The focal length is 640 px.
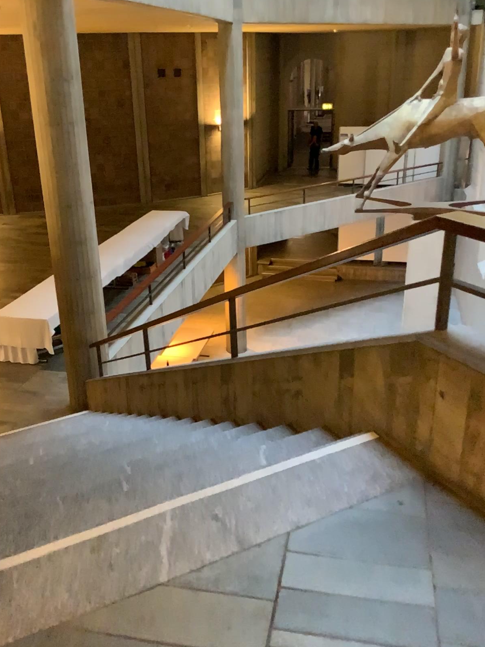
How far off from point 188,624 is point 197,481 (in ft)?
2.56

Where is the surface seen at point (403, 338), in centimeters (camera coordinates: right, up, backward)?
(62, -6, -247)

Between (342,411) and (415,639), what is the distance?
125cm

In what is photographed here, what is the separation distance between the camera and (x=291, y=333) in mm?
3463

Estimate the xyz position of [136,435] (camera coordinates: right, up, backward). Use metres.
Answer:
(-0.67, -0.71, -4.08)

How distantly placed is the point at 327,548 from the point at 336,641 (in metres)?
0.37

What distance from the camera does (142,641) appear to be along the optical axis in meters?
1.77

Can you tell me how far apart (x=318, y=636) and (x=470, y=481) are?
84cm

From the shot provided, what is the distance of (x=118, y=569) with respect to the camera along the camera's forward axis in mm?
2034

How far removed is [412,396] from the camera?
8.14 feet

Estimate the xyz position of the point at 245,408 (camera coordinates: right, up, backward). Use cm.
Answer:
(2, -50, -381)

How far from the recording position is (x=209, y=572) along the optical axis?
2.03 metres

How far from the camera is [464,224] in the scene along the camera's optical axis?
2.20 m

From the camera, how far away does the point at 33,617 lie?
6.11 ft

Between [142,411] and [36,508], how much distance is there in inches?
81.7

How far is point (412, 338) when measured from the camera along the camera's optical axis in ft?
7.96

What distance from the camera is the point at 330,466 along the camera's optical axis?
8.28 feet

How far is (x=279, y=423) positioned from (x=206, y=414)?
2.95ft
